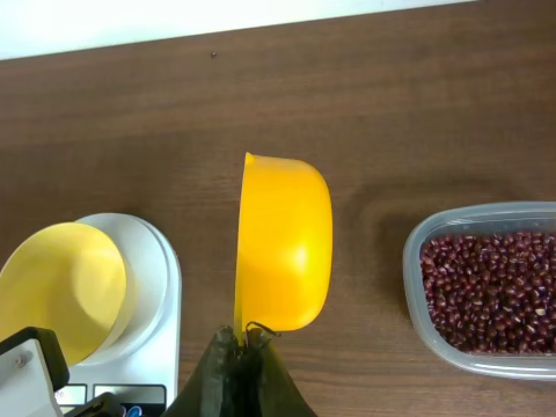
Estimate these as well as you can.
Looking through the camera, the surface at (344,45) is about 464 mm away.
The direct distance between the surface at (344,45) and the surface at (351,116) works out to 103 mm.
Along the camera's viewing axis, the surface at (351,116) is 427 mm out.
